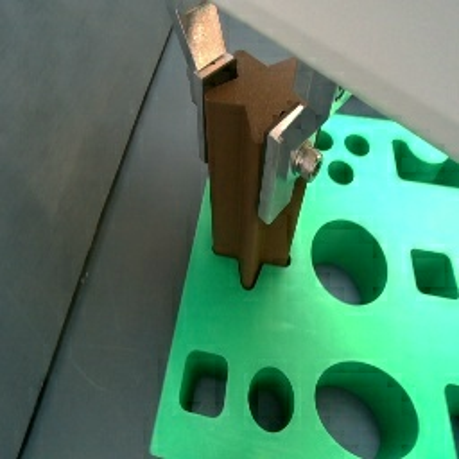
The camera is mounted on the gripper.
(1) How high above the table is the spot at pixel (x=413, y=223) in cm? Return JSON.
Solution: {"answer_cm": 4.6}
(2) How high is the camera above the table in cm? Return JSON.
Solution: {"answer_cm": 22.8}
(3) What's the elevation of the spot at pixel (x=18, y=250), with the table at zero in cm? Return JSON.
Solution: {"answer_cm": 4.7}
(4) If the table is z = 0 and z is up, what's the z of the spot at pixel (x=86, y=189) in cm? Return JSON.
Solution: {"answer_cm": 2.0}
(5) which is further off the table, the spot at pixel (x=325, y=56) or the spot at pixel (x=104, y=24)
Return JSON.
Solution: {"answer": "spot at pixel (x=325, y=56)"}
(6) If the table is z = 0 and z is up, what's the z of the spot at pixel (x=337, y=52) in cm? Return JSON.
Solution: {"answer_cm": 18.8}
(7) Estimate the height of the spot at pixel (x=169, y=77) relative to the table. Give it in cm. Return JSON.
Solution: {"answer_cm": 0.0}
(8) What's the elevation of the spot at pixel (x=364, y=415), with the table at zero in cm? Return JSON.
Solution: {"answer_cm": 0.0}
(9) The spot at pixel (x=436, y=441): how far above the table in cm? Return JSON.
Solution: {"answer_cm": 4.6}
